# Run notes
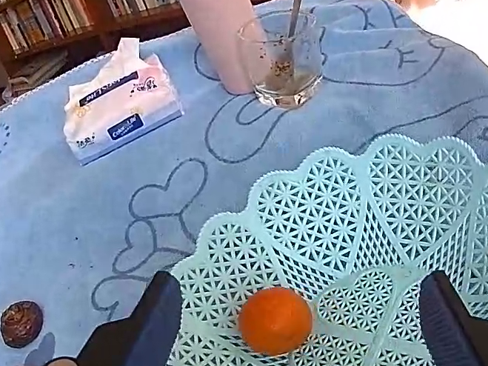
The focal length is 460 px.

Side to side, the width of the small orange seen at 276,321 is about 4.0 centimeters.
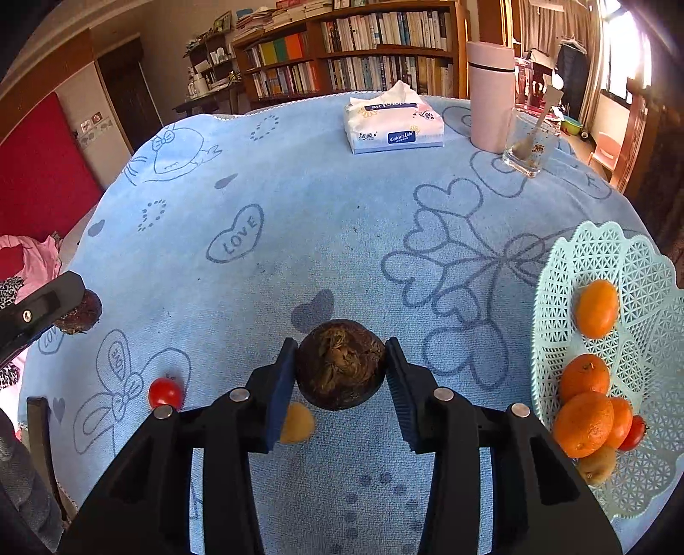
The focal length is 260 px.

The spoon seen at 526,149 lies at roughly 24.3 centimeters from the camera.
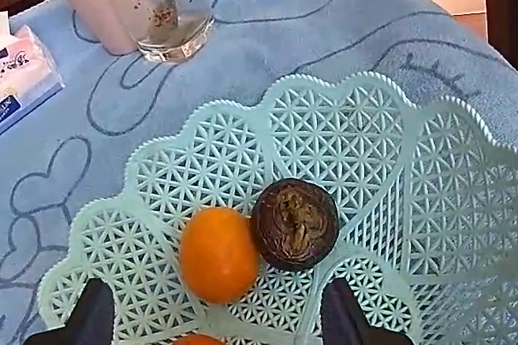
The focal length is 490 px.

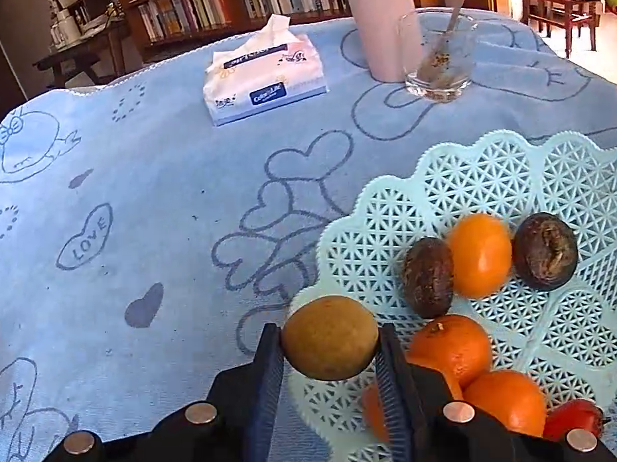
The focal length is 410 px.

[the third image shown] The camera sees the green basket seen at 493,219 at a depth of 15.9 centimeters.
